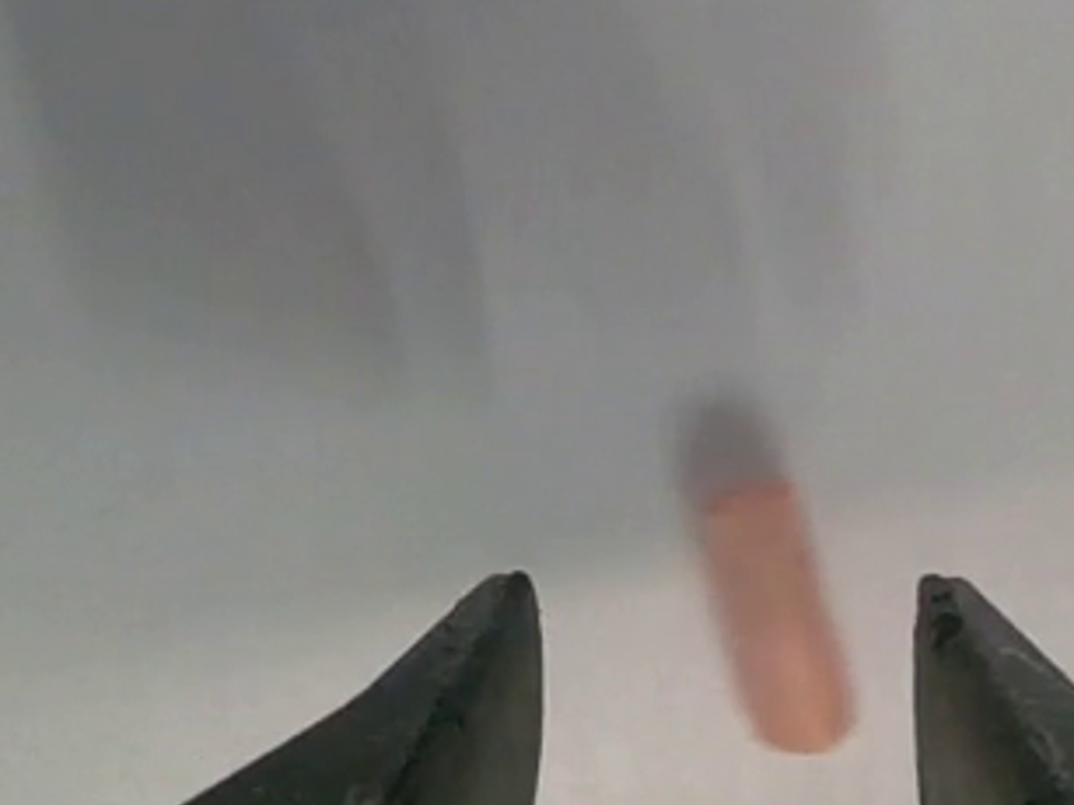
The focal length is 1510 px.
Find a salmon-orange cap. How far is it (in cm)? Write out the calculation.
Position in the image: (771, 621)
Opposite edges: (706, 588), (817, 558)
Size in the image = √((817 − 706)² + (588 − 558)²) = 115 px
Physical size ≈ 1.4 cm
Distance = focal length × physical size ÷ size in the image = 1510 × 1.4 ÷ 115 = 18.4 cm
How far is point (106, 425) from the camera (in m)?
0.160
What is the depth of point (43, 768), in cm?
16.8
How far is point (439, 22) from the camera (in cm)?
15.7
